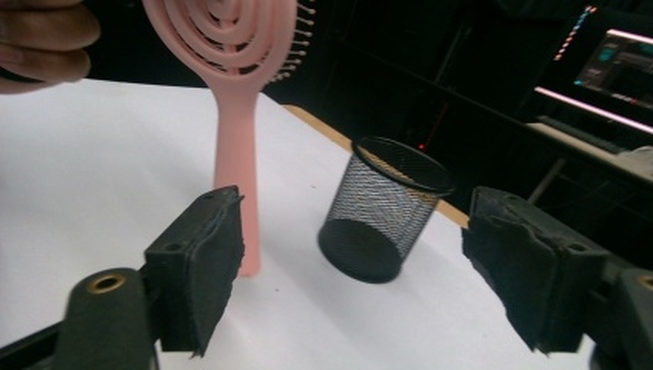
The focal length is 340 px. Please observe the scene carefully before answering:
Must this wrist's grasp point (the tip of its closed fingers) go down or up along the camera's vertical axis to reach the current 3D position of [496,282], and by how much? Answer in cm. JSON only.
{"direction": "down", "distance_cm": 1.8}

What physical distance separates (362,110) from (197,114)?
1.36m

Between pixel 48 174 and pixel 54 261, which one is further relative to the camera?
pixel 48 174

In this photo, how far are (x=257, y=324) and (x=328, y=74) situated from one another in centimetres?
148.5

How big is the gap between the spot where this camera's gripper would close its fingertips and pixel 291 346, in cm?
13.4

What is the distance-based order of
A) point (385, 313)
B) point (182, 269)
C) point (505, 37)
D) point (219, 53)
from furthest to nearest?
point (505, 37) → point (385, 313) → point (219, 53) → point (182, 269)

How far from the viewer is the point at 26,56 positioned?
0.542 ft

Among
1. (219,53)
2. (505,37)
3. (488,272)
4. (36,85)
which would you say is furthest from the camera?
(505,37)

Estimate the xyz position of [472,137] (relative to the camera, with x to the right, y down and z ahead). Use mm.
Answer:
(745, -238, 1702)

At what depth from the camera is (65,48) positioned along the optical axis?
170 mm

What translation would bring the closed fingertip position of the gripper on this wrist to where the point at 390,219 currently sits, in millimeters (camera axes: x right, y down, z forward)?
(40, 20, 142)

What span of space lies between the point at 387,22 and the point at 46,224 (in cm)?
188.8

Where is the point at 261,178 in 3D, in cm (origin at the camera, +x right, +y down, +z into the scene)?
(-7.1, -0.7, 36.9)

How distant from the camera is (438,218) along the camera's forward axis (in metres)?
0.44

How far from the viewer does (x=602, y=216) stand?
4.742 feet

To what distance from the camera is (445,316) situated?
27.5 centimetres

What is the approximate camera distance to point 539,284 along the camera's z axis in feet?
0.23

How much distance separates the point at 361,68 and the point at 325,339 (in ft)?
5.30

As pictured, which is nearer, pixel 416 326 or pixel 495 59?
pixel 416 326

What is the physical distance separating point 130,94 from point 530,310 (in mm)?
500

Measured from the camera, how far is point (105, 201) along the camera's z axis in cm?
25.6

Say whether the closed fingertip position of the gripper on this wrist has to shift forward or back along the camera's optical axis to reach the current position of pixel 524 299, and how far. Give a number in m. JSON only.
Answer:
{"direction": "back", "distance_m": 0.038}

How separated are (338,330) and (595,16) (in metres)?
1.68

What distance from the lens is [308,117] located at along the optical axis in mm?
684

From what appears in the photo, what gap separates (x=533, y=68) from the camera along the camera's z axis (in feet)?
4.71

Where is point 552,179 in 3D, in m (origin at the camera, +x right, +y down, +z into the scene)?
(0.992, -0.023, 1.458)
